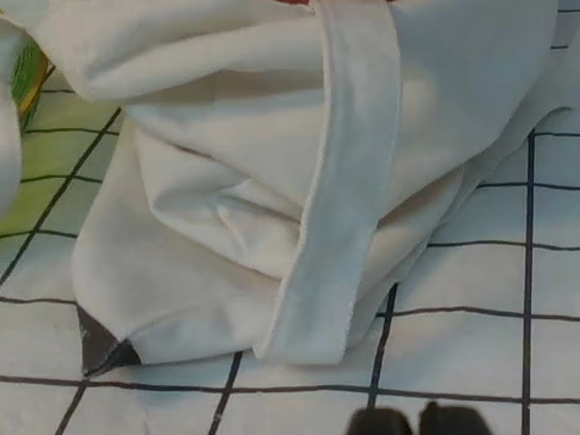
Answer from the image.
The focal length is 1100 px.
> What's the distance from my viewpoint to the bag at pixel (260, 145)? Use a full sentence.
From the viewpoint of this photo, the bag at pixel (260, 145) is 39.4 centimetres away.
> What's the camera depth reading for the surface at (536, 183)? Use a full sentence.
The camera sees the surface at (536, 183) at a depth of 45.3 centimetres.
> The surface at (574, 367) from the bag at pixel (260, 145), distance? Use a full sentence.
The 3D distance between the surface at (574, 367) and the bag at pixel (260, 145) comes to 13.3 centimetres.
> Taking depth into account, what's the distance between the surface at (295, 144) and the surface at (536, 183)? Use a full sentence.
A straight line from the surface at (295, 144) to the surface at (536, 183) would be 12.1 centimetres long.
